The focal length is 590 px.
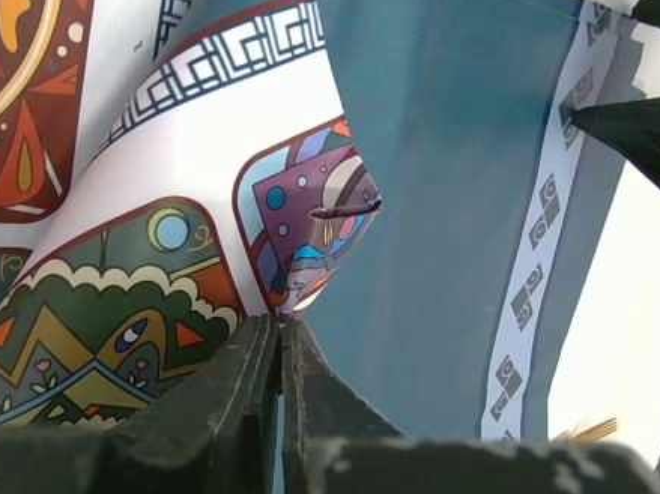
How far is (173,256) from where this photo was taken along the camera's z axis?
0.131 metres

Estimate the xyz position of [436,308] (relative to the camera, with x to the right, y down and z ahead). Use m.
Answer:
(0.049, 0.029, 0.274)

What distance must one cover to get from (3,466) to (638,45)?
37.4 cm

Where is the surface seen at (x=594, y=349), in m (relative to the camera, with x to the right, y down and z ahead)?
(0.194, 0.075, 0.440)

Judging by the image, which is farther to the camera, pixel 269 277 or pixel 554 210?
pixel 554 210

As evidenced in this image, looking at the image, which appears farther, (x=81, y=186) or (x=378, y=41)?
(x=378, y=41)

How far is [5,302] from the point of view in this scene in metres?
0.128

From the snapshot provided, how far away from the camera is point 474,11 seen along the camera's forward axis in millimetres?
228

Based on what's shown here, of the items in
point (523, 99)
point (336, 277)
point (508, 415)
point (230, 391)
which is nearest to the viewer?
point (230, 391)

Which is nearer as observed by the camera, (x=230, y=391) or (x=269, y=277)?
(x=230, y=391)

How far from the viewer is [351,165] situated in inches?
5.75

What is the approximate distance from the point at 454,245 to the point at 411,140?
63 mm

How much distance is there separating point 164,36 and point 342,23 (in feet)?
0.201

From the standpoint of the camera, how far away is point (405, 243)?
24.2cm

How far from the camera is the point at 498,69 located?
0.819 ft

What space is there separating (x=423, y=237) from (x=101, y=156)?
0.497ft

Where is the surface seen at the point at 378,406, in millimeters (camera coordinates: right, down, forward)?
(22, 72, 265)

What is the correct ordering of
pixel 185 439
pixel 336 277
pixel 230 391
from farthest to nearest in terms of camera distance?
pixel 336 277, pixel 230 391, pixel 185 439

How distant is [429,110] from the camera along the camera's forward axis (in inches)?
8.94

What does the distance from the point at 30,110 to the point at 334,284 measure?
122 millimetres

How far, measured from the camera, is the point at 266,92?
0.444 ft

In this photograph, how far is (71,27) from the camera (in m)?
0.132

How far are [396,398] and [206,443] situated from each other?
0.707 ft
